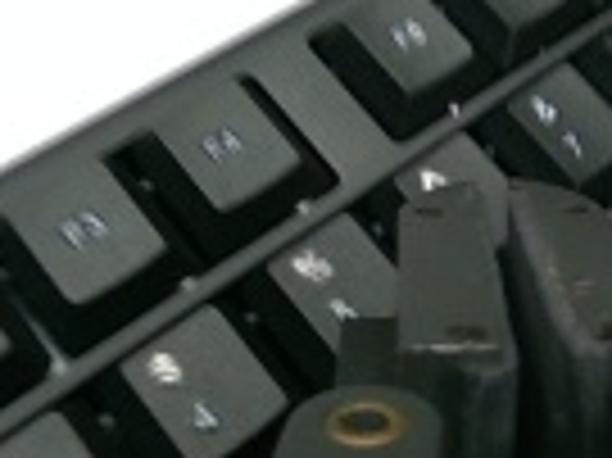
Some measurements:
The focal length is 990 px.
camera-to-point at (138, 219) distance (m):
0.11
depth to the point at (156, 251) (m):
0.11
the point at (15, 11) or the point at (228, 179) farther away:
point at (15, 11)
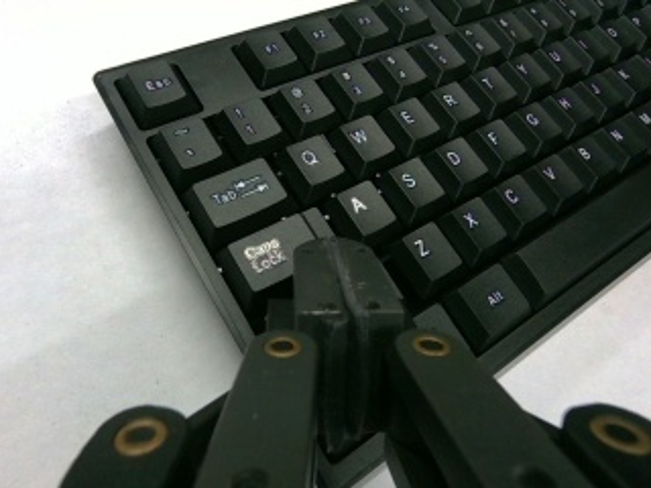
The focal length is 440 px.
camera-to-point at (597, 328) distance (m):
0.15
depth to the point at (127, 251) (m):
0.12
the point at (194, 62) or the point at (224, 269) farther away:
point at (194, 62)
